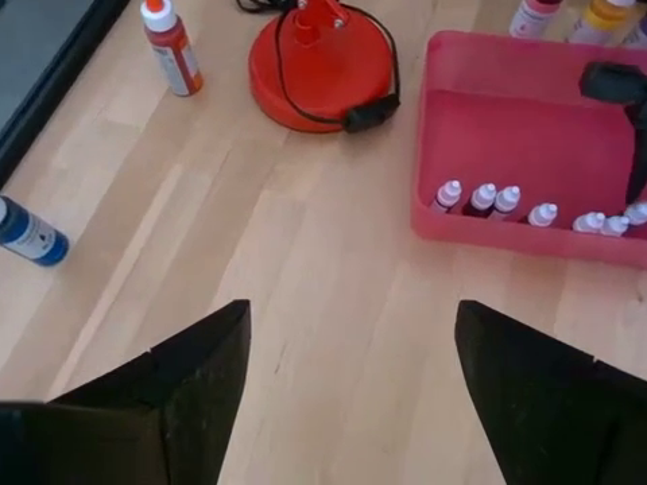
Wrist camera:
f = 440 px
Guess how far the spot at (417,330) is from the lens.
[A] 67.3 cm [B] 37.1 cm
[B]

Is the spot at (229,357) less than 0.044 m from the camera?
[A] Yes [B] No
[B]

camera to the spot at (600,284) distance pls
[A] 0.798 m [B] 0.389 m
[B]

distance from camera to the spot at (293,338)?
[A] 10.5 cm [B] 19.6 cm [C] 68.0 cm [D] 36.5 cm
[D]

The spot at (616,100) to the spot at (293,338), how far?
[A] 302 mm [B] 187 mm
[A]

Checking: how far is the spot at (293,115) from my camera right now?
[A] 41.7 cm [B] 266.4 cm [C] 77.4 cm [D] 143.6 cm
[A]

